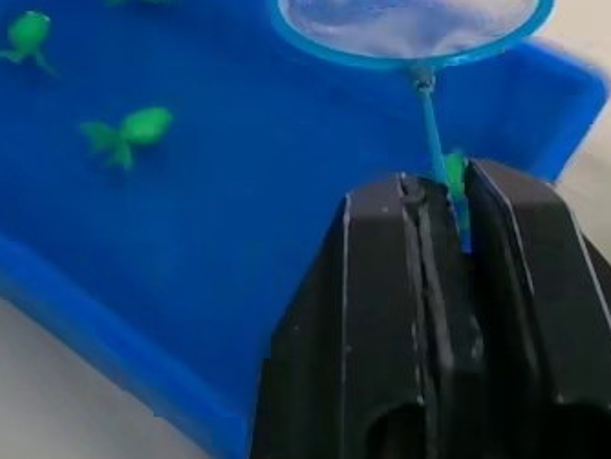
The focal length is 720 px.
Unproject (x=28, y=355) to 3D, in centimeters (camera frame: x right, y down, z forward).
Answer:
(-9.7, 4.5, 26.8)

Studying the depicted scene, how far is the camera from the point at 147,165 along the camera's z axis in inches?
11.81

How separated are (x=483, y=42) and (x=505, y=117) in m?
0.118

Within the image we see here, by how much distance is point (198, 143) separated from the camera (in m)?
0.304

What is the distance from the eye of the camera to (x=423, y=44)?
0.181 metres

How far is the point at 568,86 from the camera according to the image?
26.3cm

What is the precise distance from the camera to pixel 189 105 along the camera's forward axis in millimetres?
317

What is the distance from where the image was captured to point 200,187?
0.292 metres

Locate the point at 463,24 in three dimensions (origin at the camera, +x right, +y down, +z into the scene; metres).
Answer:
(0.042, -0.054, 0.184)

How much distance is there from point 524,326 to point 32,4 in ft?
1.155

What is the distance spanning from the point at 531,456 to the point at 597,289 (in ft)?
0.054

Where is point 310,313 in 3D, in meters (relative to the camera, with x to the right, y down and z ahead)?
(0.001, 0.008, 0.067)

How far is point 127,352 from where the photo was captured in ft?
0.674

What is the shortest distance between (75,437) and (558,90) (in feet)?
0.699

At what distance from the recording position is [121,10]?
357mm

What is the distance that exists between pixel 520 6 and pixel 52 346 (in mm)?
197

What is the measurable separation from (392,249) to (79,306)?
0.162m

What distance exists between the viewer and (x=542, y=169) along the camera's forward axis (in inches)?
9.37
